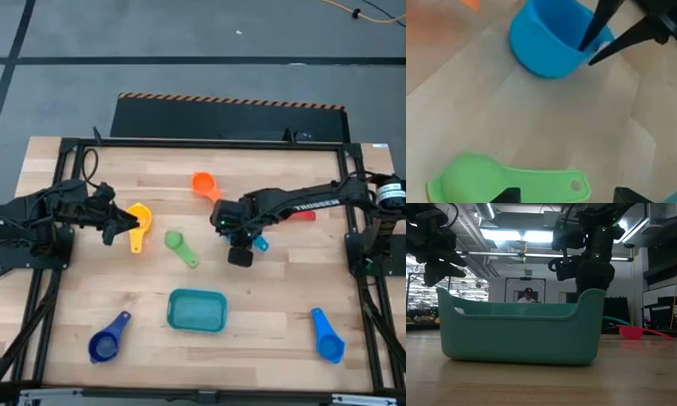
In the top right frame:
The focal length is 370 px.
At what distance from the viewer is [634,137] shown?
1.430ft

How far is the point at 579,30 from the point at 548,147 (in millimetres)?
136

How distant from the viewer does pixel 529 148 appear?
33.8 centimetres

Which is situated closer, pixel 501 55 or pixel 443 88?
pixel 443 88

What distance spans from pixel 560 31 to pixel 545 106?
8.9cm

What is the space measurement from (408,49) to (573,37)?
0.580 feet

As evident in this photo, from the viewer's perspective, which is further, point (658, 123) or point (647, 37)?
point (658, 123)

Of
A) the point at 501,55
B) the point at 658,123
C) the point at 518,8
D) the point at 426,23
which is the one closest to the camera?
the point at 426,23

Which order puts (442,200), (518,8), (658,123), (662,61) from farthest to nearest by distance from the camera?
(662,61) > (658,123) > (518,8) > (442,200)

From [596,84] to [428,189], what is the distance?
0.848 ft

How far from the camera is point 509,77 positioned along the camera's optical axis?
0.373 meters

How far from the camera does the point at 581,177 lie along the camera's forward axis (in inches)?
13.11

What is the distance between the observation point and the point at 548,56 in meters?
0.365

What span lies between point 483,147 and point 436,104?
0.052 metres

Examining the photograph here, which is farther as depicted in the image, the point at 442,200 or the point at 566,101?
the point at 566,101

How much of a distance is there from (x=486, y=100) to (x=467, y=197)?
0.380ft

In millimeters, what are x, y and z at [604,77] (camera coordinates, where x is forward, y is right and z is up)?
(469, 77, 29)

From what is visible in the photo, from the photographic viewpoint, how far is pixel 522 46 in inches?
14.49

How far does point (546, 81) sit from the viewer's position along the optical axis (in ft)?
1.305

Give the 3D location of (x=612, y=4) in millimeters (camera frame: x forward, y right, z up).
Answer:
(351, 64, 88)

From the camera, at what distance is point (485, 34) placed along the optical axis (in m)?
0.389

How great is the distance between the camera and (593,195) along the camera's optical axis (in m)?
0.348

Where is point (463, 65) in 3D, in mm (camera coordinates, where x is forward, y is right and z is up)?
(350, -73, 33)
